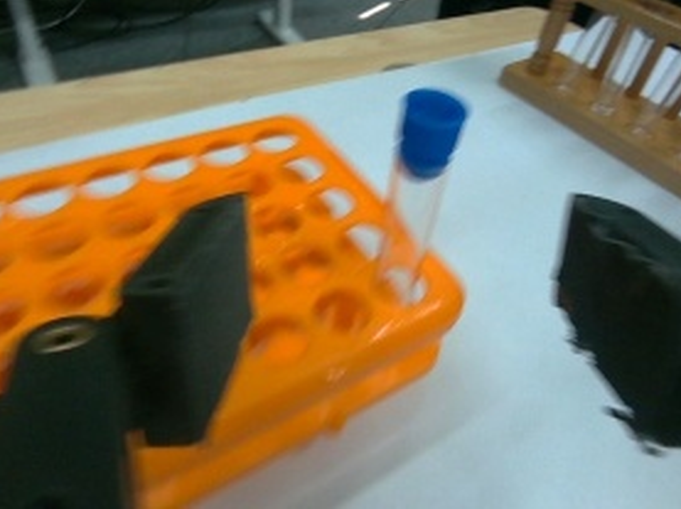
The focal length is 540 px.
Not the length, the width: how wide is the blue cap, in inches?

0.5 in or so.

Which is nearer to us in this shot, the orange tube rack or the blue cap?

The blue cap, by the look of it.

